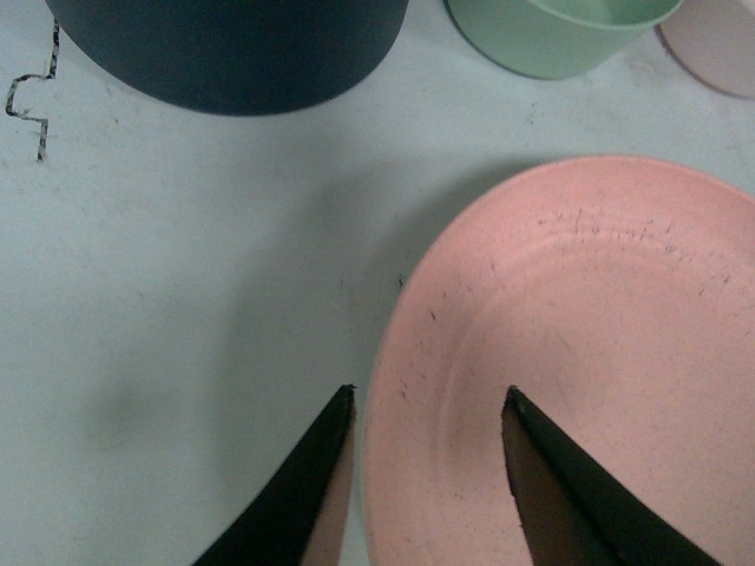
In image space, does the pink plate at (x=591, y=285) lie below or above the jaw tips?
above
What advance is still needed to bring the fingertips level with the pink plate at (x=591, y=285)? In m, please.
0.097
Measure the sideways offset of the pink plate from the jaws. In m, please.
right 0.083
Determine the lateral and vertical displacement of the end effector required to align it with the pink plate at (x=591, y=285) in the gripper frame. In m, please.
right 0.083, down 0.029
